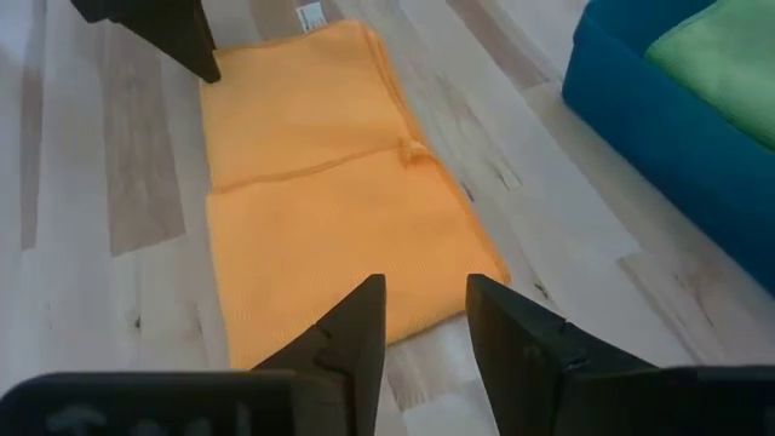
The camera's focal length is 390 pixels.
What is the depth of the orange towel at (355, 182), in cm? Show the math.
Physical span ~ 15.9 cm
Edges: (207, 210), (443, 167)
Span in pixels = sqrt((443 - 207)**2 + (210 - 167)**2) = 240 px
Distance from the camera = focal length * physical span / span in pixels = 390 * 15.9 / 240 = 25.8 cm
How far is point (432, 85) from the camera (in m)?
0.31
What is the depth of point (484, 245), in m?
0.24
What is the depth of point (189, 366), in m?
0.21
